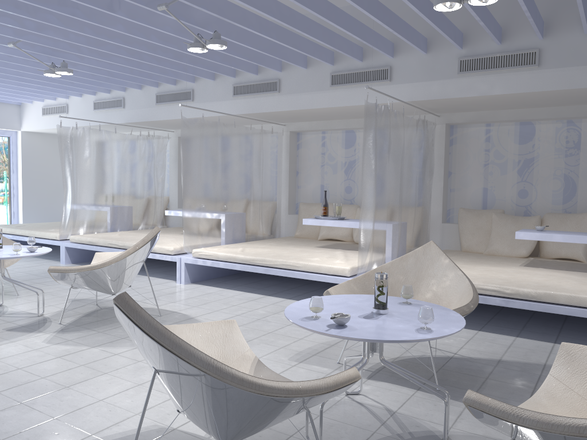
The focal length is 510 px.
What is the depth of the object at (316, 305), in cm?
227.8
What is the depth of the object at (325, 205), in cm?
578.5
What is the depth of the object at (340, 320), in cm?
215.9
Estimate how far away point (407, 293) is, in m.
2.558
